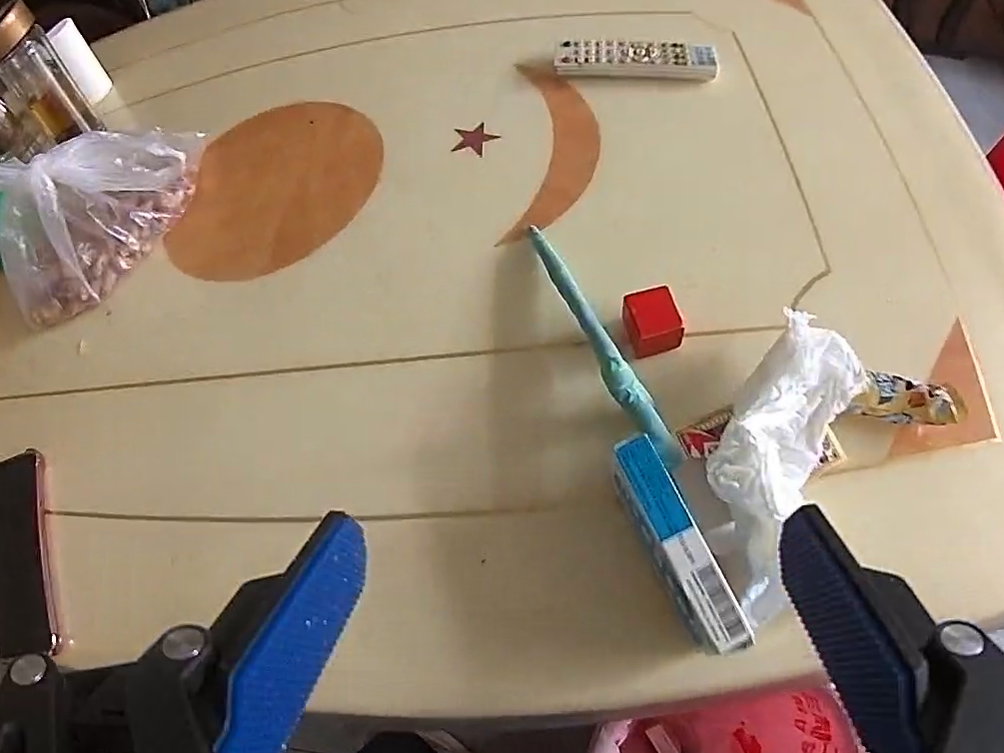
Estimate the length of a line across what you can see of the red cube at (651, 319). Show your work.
Physical span ≈ 3.9 cm
Endpoints: (644, 290), (659, 353)
Span in the image = √((659 - 644)² + (353 - 290)²) = 65 px
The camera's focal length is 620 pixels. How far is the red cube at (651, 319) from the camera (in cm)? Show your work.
Distance from the camera = focal length · physical span / span in the image = 620 · 3.9 / 65 = 37.2 cm
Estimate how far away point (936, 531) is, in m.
0.33
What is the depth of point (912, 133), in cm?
46.7
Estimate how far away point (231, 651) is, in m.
0.07
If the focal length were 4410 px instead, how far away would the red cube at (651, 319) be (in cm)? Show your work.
Distance from the camera = focal length · physical span / span in the image = 4410 · 3.9 / 65 = 264.6 cm
